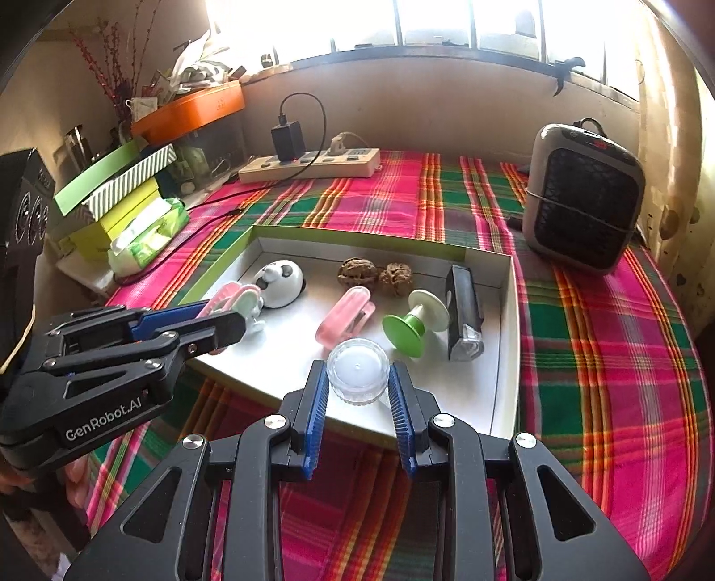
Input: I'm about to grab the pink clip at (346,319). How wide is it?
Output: A grasp on the pink clip at (346,319) requires a jaw opening of about 24 millimetres.
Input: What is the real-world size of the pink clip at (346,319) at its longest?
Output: The actual length of the pink clip at (346,319) is close to 48 millimetres.
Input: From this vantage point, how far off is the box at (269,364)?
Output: The box at (269,364) lies at roughly 187 millimetres from the camera.
